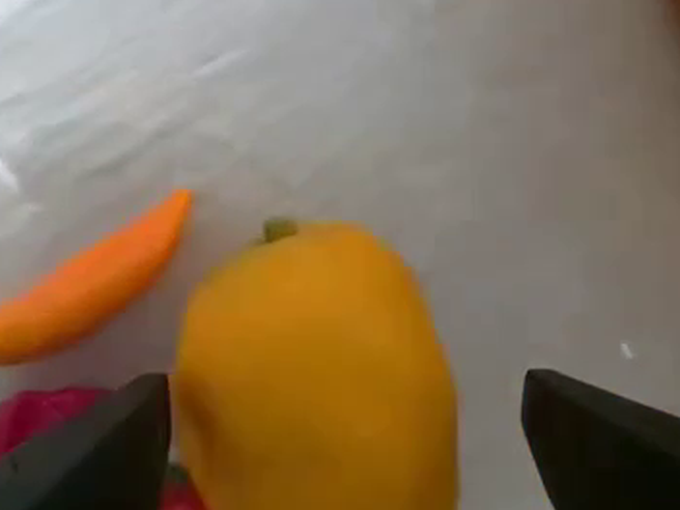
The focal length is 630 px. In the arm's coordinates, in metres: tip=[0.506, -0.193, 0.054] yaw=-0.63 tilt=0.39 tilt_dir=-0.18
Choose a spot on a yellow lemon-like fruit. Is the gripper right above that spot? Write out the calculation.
Yellow lemon-like fruit: pixel (319, 406)
Going straight down, the gripper lands at: (343, 405)
Offset right in the image ≈ -0.010 m
Offset up in the image ≈ 0.005 m
Image right, in the arm's axes = (cos(yaw), sin(yaw)) = (cos(-0.63), sin(-0.63)) = (0.808, -0.589)
Image up, in the arm's axes = (-sin(yaw), cos(yaw)) = (0.589, 0.808)
Move = offset right × image right + offset up × image up = -0.010 × (0.808, -0.589) + 0.005 × (0.589, 0.808) = (-0.005, 0.010) m
Target = tip + move = (0.506, -0.193) + (-0.005, 0.010) = (0.501, -0.183) m
Distance to move = √((-0.005)² + 0.010²) = 0.011 m
Lined up (within 0.02 m)? 0.011 < 0.02, so yes
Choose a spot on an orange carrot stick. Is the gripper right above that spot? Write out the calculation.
Orange carrot stick: pixel (56, 300)
Going straight down, the gripper lands at: (343, 405)
Offset right in the image ≈ -0.046 m
Offset up in the image ≈ 0.016 m
Image right, in the arm's axes = (cos(yaw), sin(yaw)) = (cos(-0.63), sin(-0.63)) = (0.808, -0.589)
Image up, in the arm's axes = (-sin(yaw), cos(yaw)) = (0.589, 0.808)
Move = offset right × image right + offset up × image up = -0.046 × (0.808, -0.589) + 0.016 × (0.589, 0.808) = (-0.028, 0.040) m
Target = tip + move = (0.506, -0.193) + (-0.028, 0.040) = (0.478, -0.153) m
Distance to move = √((-0.028)² + 0.040²) = 0.049 m
Lined up (within 0.02 m)? 0.049 ≥ 0.02, so no
